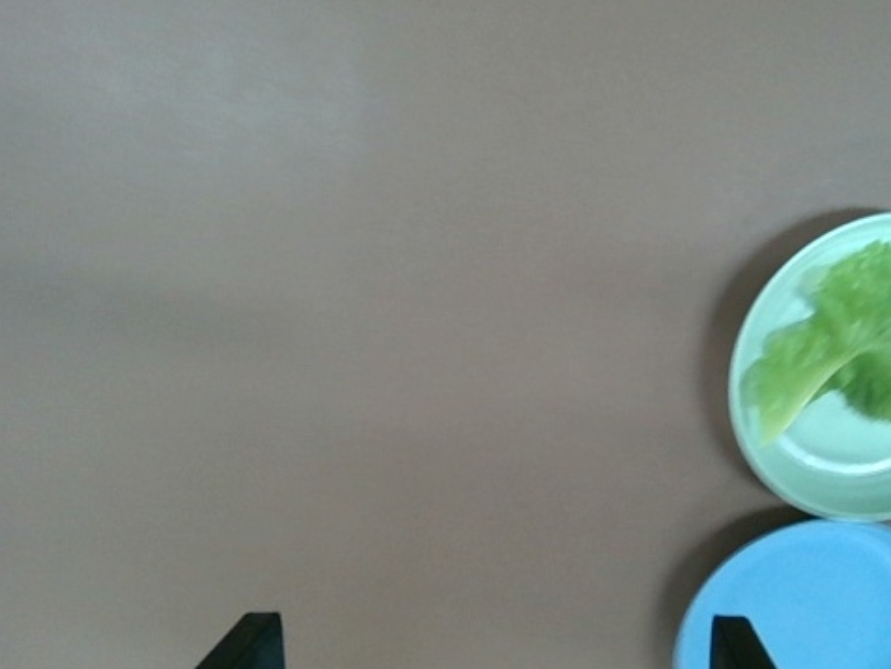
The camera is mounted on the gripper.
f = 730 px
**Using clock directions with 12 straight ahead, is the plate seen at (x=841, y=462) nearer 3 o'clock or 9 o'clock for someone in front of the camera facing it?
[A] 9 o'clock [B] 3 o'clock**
A

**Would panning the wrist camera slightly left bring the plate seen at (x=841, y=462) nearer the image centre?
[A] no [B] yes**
A

